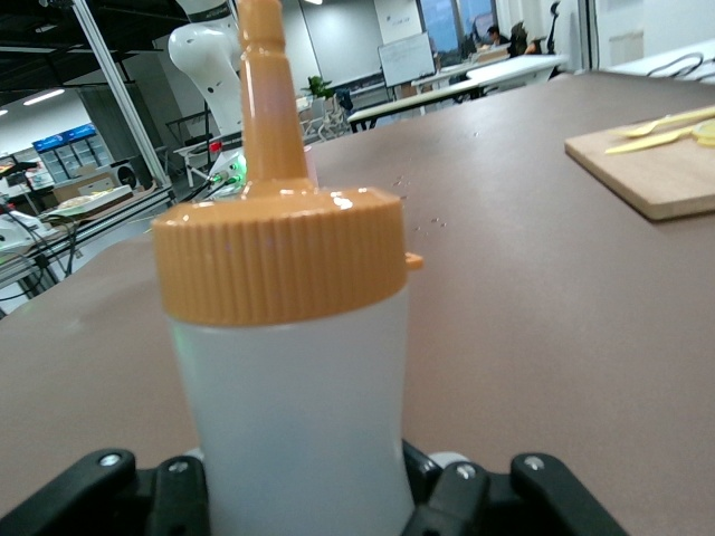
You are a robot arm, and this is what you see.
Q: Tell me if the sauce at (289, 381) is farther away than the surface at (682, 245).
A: no
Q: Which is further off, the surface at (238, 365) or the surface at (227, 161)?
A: surface at (227, 161)
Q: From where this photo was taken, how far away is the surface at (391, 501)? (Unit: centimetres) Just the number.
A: 11.6
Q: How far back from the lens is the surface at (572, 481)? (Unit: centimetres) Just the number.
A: 10.4
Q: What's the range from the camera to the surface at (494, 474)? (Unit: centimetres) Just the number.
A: 11.6
